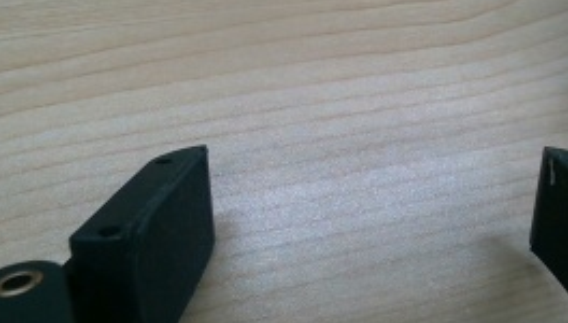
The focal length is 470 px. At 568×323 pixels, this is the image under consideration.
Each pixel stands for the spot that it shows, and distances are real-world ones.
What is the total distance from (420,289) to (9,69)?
0.392 ft

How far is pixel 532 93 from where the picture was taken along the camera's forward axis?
12.3 cm

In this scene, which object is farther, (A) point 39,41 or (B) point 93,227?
(A) point 39,41

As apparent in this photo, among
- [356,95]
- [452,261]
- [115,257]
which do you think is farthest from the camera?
[356,95]

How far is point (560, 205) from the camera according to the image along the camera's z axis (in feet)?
0.264

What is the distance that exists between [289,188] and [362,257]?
0.024 meters

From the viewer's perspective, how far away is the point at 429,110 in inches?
4.78

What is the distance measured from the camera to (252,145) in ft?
0.386

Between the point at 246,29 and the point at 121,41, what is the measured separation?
35mm

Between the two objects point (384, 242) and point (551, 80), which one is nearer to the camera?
point (384, 242)

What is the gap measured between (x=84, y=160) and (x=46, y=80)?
0.029 meters

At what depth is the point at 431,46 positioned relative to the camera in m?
0.132

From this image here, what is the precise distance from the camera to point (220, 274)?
0.103 meters

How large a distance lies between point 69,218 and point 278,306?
5.1 centimetres

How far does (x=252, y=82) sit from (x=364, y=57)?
1.28 inches

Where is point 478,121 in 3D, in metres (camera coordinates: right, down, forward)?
(0.052, -0.011, 0.120)

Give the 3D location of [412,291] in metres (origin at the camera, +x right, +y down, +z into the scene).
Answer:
(0.028, 0.028, 0.099)

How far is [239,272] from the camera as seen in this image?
4.04 inches

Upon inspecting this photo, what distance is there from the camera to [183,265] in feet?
0.262

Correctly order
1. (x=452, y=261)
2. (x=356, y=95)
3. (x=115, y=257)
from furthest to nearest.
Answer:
(x=356, y=95) > (x=452, y=261) > (x=115, y=257)

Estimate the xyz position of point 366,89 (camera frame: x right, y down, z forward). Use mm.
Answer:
(23, -20, 125)

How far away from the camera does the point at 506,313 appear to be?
0.315 ft
